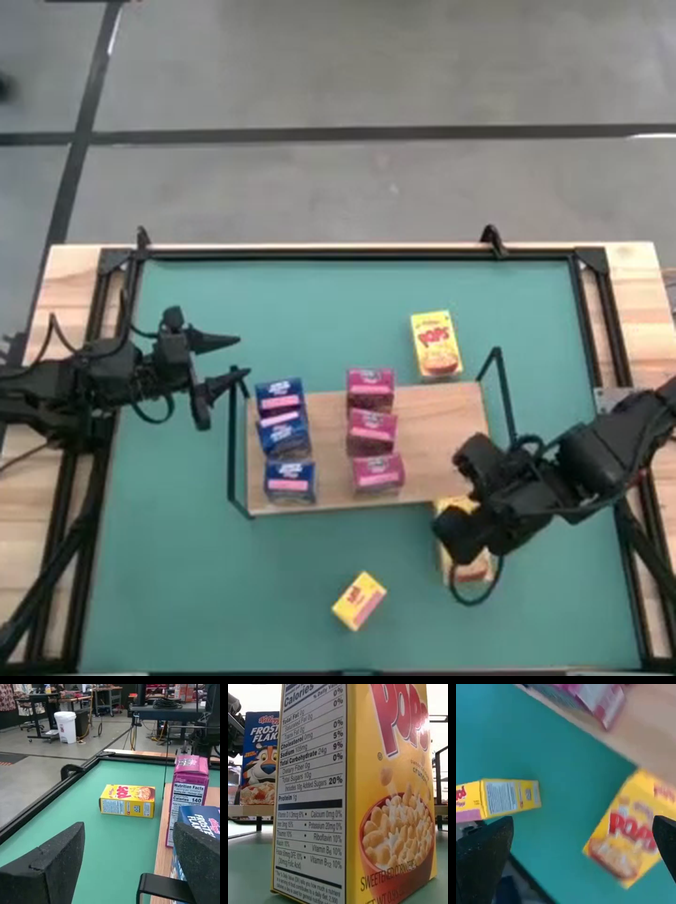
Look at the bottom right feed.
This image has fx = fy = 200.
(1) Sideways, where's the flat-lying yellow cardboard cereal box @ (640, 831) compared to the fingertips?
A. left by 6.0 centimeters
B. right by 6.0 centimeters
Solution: B
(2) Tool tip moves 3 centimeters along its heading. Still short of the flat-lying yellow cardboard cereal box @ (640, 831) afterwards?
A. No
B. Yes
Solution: B
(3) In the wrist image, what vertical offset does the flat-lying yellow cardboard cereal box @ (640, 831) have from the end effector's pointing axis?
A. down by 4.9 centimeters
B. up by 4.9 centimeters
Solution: A
